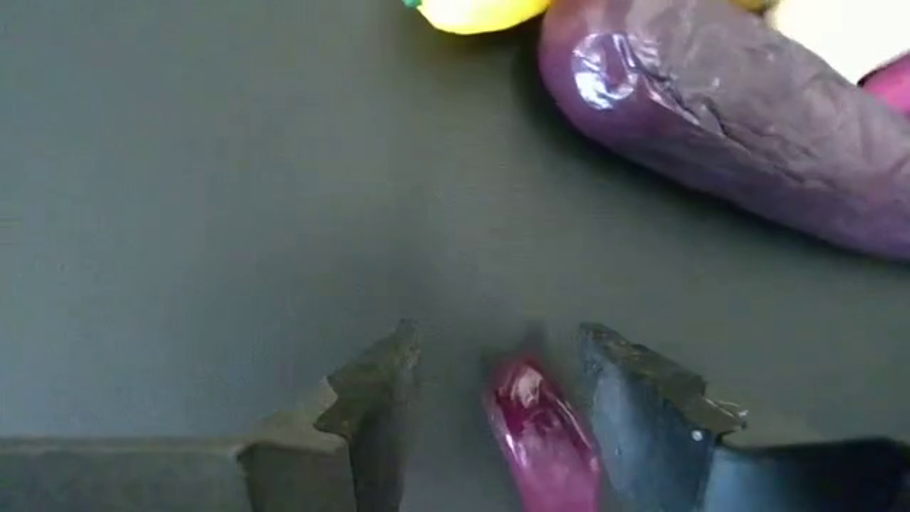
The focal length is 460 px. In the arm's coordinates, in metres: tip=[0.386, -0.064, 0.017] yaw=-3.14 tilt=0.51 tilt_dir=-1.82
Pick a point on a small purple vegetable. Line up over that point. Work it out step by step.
Small purple vegetable: at (539, 433)
Where the gripper would land: (484, 339)
Gap right in the picture ≈ 0.012 m
Gap up in the picture ≈ -0.023 m
Picture right, in the arm's axes = (cos(yaw), sin(yaw)) = (cos(-3.14), sin(-3.14)) = (-1.000, -0.002)
Picture up, in the arm's axes = (-sin(yaw), cos(yaw)) = (0.002, -1.000)
Move = gap right × picture right + gap up × picture up = 0.012 × (-1.000, -0.002) + (-0.023) × (0.002, -1.000) = (-0.012, 0.023) m
Target = tip + move = (0.386, -0.064) + (-0.012, 0.023) = (0.374, -0.041) m
Distance to move = √((-0.012)² + 0.023²) = 0.026 m
Lined up to begin with (within 0.02 m)? 0.026 ≥ 0.02, so no
